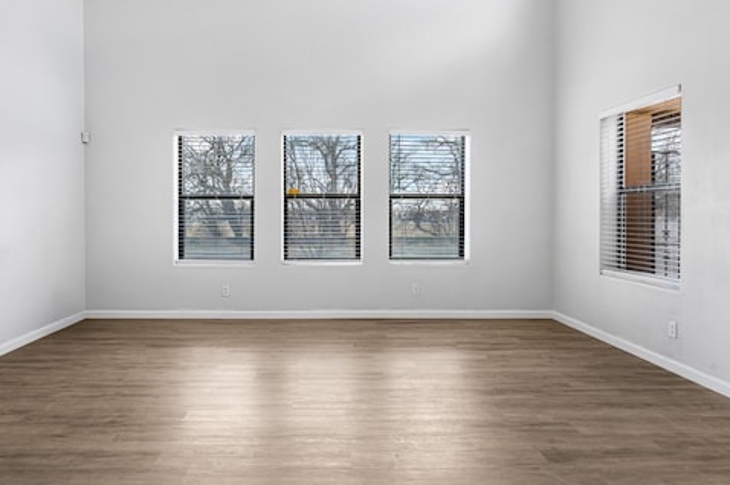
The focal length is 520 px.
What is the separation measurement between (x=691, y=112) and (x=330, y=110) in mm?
3190

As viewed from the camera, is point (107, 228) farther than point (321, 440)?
Yes

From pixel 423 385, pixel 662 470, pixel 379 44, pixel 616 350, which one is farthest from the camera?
pixel 379 44

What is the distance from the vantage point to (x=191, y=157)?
18.3 ft

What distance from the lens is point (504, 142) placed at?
5.74m

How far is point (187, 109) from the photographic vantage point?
17.8 feet

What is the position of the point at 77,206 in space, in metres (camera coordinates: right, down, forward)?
(-3.02, -0.38, 5.23)

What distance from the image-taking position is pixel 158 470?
230cm

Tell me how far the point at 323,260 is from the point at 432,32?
2.72 meters

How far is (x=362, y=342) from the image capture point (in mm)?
4677

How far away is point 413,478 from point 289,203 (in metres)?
3.78

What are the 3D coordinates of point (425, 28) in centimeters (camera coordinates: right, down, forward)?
(64, -230, 555)

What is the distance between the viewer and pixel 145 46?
5.33m

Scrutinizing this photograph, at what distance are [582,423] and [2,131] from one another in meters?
4.64

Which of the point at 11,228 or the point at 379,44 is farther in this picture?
the point at 379,44

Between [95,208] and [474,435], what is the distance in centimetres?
453

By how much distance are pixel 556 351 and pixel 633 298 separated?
763 millimetres

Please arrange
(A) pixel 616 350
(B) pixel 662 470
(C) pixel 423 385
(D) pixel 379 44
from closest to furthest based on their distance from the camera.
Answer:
(B) pixel 662 470, (C) pixel 423 385, (A) pixel 616 350, (D) pixel 379 44

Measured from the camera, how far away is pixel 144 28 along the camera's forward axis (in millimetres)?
5311

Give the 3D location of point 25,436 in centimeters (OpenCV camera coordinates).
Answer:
(-174, 100, 260)

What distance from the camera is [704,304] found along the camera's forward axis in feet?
12.4

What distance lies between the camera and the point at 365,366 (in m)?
3.95

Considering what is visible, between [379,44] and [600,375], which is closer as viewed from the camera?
[600,375]
